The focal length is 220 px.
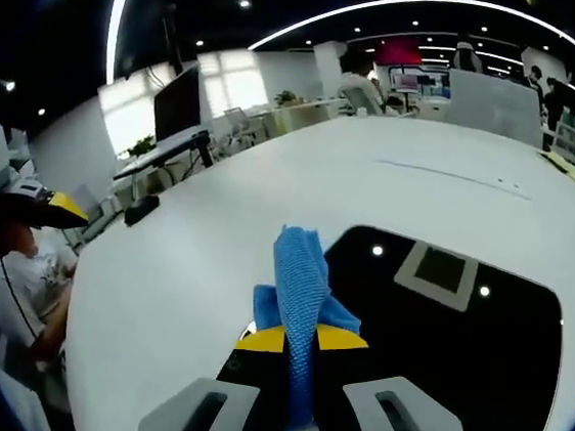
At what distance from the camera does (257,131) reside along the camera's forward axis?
410.8 cm

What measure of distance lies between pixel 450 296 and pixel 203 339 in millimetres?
184

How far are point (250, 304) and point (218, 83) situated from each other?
17.430ft

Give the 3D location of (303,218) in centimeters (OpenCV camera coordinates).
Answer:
(1.8, 0.3, 24.8)

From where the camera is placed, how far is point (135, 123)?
3290mm

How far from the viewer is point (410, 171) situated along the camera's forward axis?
299mm

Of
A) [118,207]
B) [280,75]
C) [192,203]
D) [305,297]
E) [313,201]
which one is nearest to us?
[305,297]

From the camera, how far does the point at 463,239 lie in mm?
156

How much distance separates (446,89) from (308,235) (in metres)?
5.58

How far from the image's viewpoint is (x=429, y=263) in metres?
0.14

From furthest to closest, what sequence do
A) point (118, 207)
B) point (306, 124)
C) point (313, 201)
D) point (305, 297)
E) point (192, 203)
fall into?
1. point (306, 124)
2. point (118, 207)
3. point (192, 203)
4. point (313, 201)
5. point (305, 297)

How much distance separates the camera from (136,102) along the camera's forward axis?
10.452ft

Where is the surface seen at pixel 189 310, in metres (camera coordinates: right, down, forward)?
(-0.086, 0.082, 0.162)

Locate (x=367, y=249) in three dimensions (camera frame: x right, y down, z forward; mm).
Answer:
(68, 28, 173)

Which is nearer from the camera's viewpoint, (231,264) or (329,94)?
(231,264)

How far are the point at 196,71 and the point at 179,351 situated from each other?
0.72m

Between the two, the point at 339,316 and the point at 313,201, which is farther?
the point at 313,201

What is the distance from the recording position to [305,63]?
209.19 inches

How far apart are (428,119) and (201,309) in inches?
107.55

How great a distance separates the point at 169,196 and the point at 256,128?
4.01m

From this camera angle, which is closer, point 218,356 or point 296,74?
point 218,356

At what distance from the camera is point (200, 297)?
0.17 metres

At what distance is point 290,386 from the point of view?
69mm
